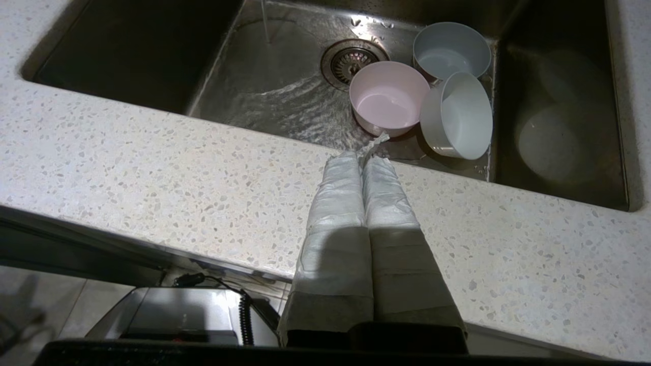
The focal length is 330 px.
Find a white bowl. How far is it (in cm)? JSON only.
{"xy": [389, 87], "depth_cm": 50.5}
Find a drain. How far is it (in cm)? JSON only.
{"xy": [351, 54], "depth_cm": 55.6}
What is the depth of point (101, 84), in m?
0.35
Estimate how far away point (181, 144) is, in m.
0.24
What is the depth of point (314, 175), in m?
0.21
